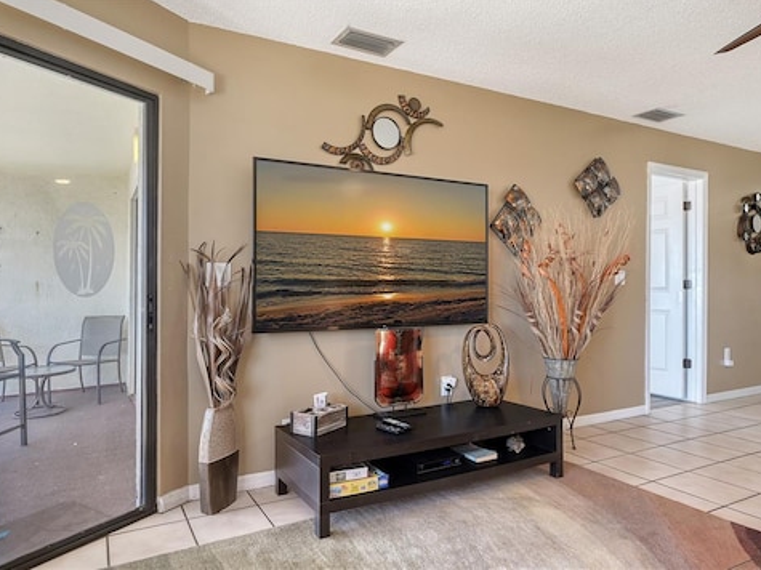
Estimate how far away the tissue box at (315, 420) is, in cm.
253.1
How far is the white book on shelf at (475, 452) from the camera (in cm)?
273.0
